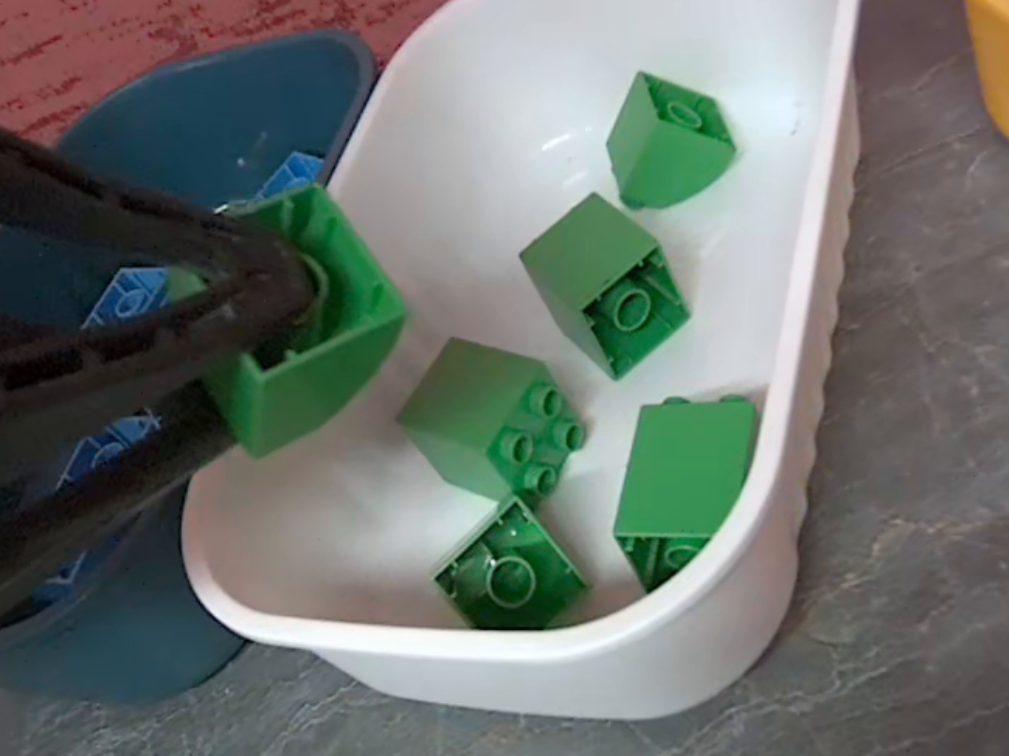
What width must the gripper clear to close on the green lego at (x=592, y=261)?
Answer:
about 47 millimetres
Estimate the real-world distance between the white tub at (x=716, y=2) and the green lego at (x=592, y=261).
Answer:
about 103 millimetres
